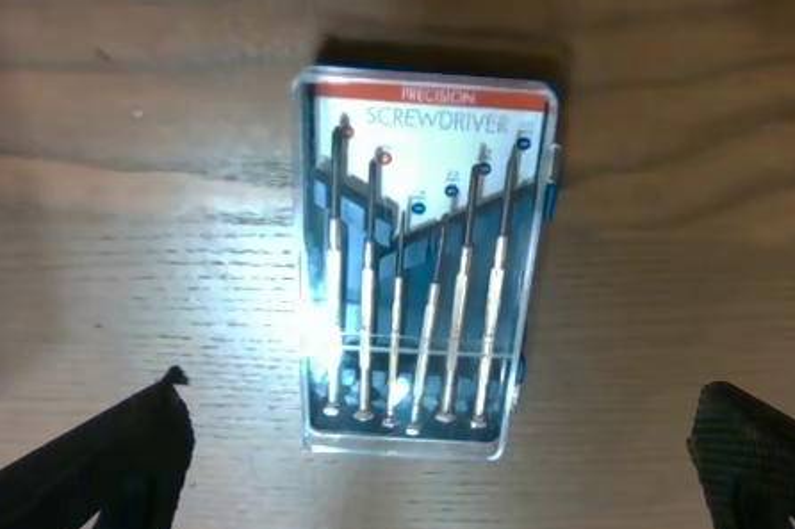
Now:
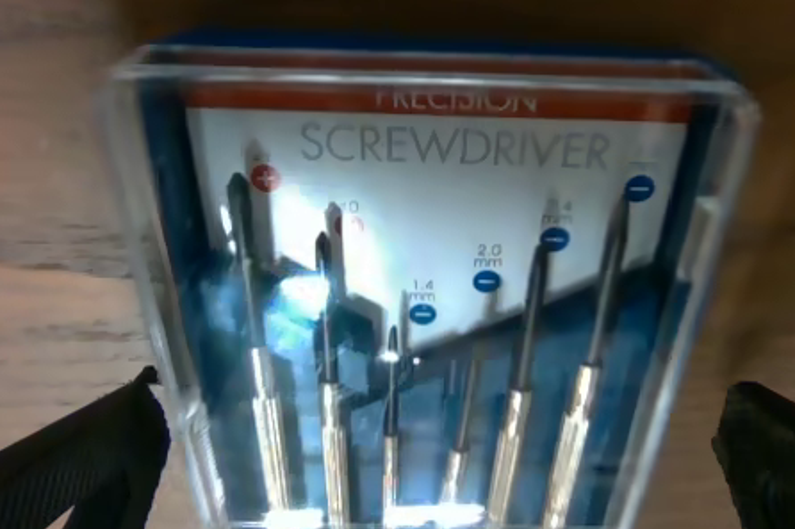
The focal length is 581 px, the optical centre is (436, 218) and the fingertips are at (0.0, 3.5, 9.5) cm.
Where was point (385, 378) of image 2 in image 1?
[398, 242]
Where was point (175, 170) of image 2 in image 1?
[308, 128]
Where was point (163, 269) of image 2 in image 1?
[299, 180]
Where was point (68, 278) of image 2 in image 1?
[237, 185]
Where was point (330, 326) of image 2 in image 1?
[372, 211]
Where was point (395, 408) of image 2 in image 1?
[402, 260]
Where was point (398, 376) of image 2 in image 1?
[404, 242]
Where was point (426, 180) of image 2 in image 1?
[423, 136]
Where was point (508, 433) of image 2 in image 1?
[461, 277]
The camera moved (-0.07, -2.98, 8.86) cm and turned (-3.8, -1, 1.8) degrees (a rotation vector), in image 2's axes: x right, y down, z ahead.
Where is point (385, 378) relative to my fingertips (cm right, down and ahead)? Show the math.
In image 1: (398, 242)
Lens distortion: small
Corrected for the turn = (398, 242) rotated by (3.8, 1, -1.8) degrees = (408, 204)
Parallax in y = 204 - 378 = -174 px
Pixels from centre = 204 - 218 = -14 px
Depth = (focal length × move down - pixels from centre × move ahead) / parallax = (581 × (-2.98) - (-14) × 8.86) / (-174) = (-1731.38 - (-124.04)) / (-174) = -1607.34 / (-174) = 9.2 cm
Right of the camera = (x - centre x) × depth / focal length = (385 - 436) × 9.2 / 581 = -0.8 cm
Down from the camera = (y - centre y) × depth / focal length = (378 - 218) × 9.2 / 581 = 2.5 cm
Offset = (right, down, depth) - fingertips = (-0.8, 2.5, 9.2) - (0.0, 3.5, 9.5) = (-0.8, -1.0, -0.3) cm
Between the fingers? yes
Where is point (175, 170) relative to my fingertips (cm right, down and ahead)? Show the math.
In image 1: (308, 128)
Lens distortion: small
Corrected for the turn = (308, 128) rotated by (3.8, 1, -1.8) degrees = (314, 92)
Parallax in x = 314 - 175 = 139 px
Pixels from centre = 314 - 436 = -122 px
Depth = (focal length × move right - pixels from centre × move ahead) / parallax = (581 × (-0.07) - (-122) × 8.86) / 139 = (-40.67 - (-1080.92)) / 139 = 1040.25 / 139 = 7.5 cm
Right of the camera = (x - centre x) × depth / focal length = (175 - 436) × 7.5 / 581 = -3.4 cm
Down from the camera = (y - centre y) × depth / focal length = (170 - 218) × 7.5 / 581 = -0.6 cm
Offset = (right, down, depth) - fingertips = (-3.4, -0.6, 7.5) - (0.0, 3.5, 9.5) = (-3.4, -4.1, -2.0) cm
Between the fingers? no
